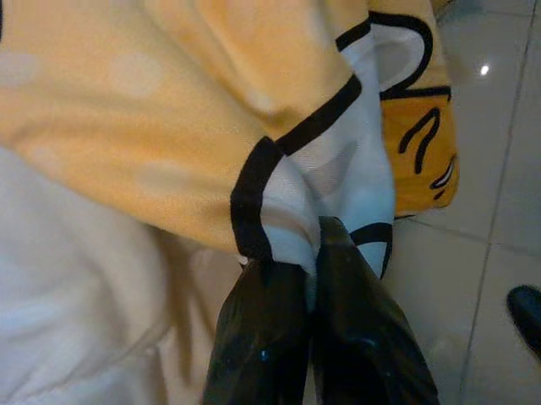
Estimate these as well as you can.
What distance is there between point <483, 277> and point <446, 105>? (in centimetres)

58.9 centimetres

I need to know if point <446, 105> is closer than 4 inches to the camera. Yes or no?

No

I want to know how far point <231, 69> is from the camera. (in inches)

3.2 inches

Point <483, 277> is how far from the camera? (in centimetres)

66.4 centimetres

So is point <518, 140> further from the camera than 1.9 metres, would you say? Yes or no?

No

